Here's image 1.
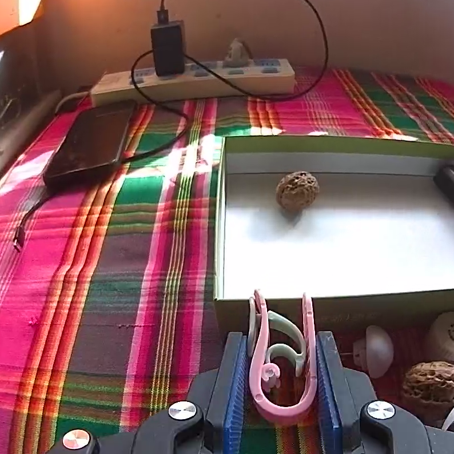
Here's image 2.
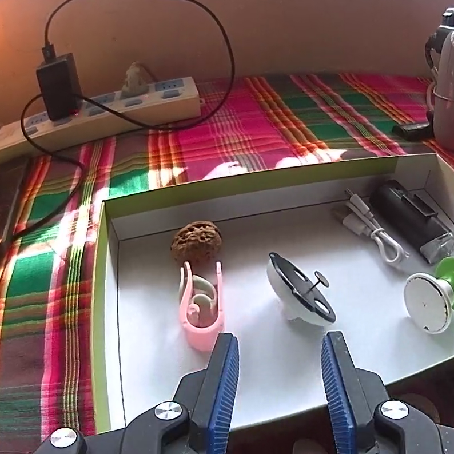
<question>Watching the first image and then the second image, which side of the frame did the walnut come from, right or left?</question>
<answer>right</answer>
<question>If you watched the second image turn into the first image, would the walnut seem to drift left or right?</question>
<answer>right</answer>
